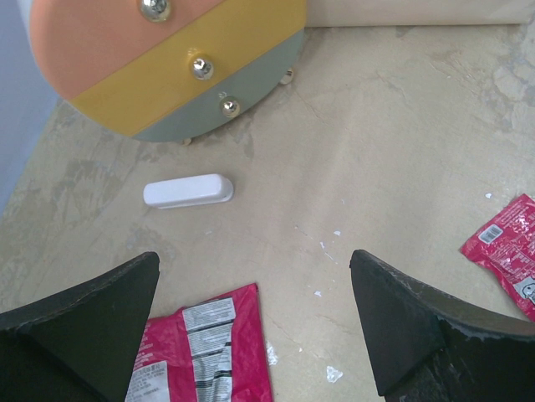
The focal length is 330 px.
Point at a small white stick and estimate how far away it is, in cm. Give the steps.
Location: (188, 189)
Endpoints: (143, 196), (232, 186)
Size in the image = sqrt((232 - 143)^2 + (196 - 186)^2) = 90 px
Physical size ≈ 11.0 cm
Distance = focal length * physical size / size in the image = 330 * 11.0 / 90 = 40.3 cm
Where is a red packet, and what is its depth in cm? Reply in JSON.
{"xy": [510, 252], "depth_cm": 32.4}
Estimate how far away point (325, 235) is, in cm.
37.6
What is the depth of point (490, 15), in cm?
35.0
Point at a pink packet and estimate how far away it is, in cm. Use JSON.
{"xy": [210, 353], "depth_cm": 35.5}
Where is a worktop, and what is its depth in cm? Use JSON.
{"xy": [393, 151], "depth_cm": 37.7}
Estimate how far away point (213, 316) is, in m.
0.368
